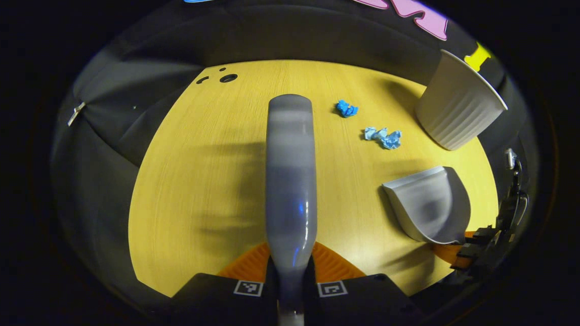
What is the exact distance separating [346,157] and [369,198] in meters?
0.088

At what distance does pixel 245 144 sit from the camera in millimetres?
273

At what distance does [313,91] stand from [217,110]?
0.230 meters

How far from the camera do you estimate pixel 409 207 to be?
0.710 feet

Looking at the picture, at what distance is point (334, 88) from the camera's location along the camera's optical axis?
367 mm

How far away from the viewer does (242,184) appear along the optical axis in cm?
23.6

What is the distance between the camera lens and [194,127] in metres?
0.293

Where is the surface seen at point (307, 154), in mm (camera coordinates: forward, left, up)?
(115, -13, 7)

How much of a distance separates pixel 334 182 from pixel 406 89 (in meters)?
0.511

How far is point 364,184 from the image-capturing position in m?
0.243

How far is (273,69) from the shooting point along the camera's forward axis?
0.408m

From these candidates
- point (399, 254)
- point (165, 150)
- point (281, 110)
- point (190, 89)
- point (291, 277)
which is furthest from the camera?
point (190, 89)

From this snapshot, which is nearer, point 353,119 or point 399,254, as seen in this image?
point 399,254

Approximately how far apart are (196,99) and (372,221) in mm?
487

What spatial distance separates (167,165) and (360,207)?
35.5 centimetres

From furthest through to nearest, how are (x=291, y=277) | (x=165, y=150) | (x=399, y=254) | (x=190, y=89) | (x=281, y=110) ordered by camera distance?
(x=190, y=89) → (x=165, y=150) → (x=399, y=254) → (x=281, y=110) → (x=291, y=277)

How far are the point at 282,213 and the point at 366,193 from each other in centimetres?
18.8

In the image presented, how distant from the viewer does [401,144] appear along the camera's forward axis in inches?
11.39

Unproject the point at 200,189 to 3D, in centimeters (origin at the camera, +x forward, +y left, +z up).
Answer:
(22.9, 14.5, -4.6)

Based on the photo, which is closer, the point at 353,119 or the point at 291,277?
the point at 291,277

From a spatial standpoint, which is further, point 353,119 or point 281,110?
point 353,119

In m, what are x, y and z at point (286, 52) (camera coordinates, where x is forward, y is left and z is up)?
(0.400, 0.013, 0.398)

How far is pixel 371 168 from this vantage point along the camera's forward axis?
0.847 feet
